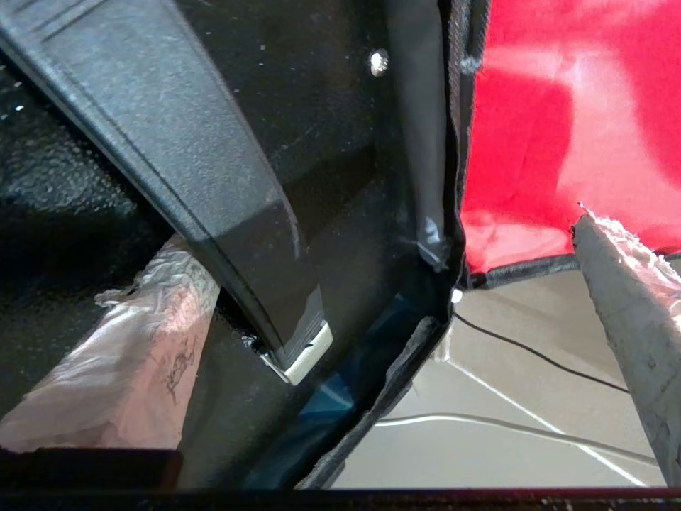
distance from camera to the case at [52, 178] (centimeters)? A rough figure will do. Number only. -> 10
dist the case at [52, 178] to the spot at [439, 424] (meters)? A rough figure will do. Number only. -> 0.64
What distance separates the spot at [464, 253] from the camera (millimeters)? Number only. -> 243
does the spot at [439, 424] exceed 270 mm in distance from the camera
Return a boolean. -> True
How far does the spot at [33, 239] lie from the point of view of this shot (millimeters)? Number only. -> 100
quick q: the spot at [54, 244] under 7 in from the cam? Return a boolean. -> True
